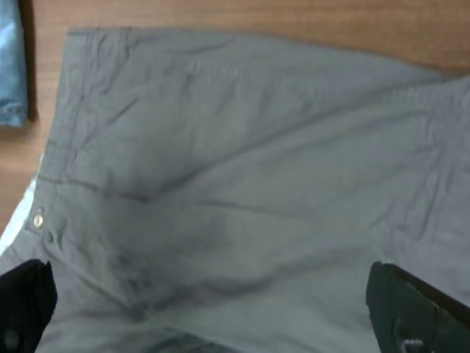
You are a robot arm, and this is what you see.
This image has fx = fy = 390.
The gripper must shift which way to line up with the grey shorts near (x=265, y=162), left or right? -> right
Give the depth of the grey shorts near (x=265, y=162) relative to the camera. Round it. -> 39 cm
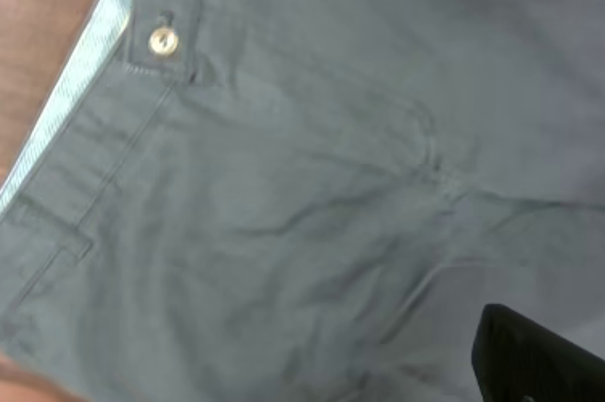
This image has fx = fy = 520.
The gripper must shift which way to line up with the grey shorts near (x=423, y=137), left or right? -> right
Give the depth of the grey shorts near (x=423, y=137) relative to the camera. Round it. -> 33 cm
